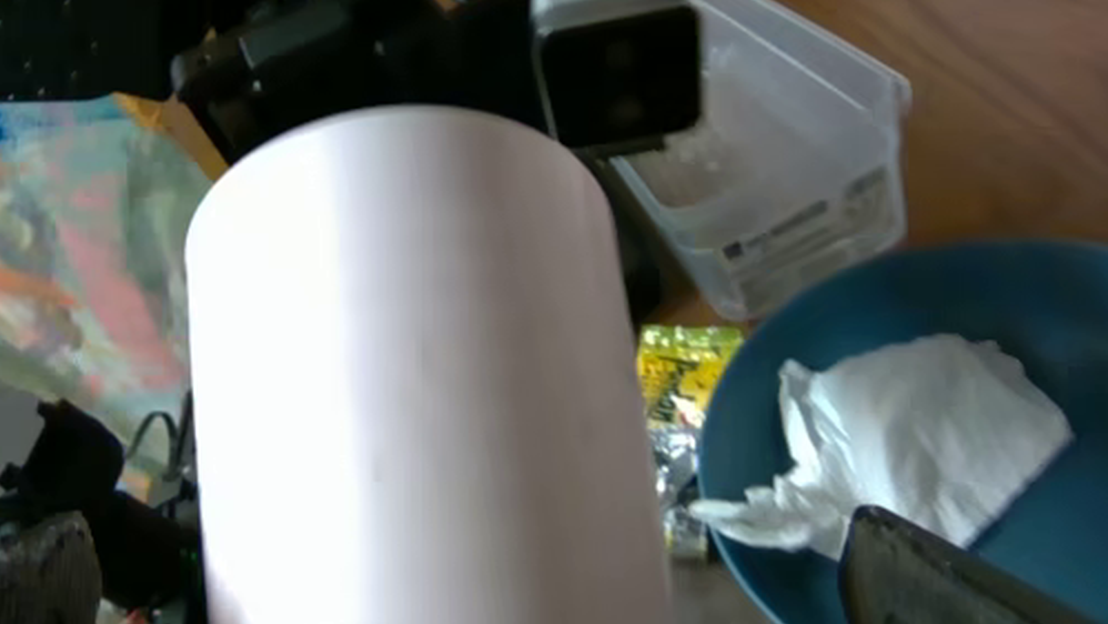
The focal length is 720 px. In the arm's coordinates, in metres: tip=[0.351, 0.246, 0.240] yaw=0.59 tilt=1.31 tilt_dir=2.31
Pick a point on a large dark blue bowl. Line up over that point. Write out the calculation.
Large dark blue bowl: at (1082, 305)
Spot straight below the gripper: (473, 573)
Offset right in the image ≈ 0.161 m
Offset up in the image ≈ 0.175 m
Image right, in the arm's axes = (cos(yaw), sin(yaw)) = (cos(0.59), sin(0.59)) = (0.831, 0.556)
Image up, in the arm's axes = (-sin(yaw), cos(yaw)) = (-0.556, 0.831)
Move = offset right * image right + offset up * image up = 0.161 * (0.831, 0.556) + 0.175 * (-0.556, 0.831) = (0.036, 0.235) m
Goal = tip + move = (0.351, 0.246) + (0.036, 0.235) = (0.387, 0.481) m
Distance to move = sqrt(0.036^2 + 0.235^2) = 0.238 m
Lined up to begin with (within 0.02 m)? 0.238 >= 0.02, so no
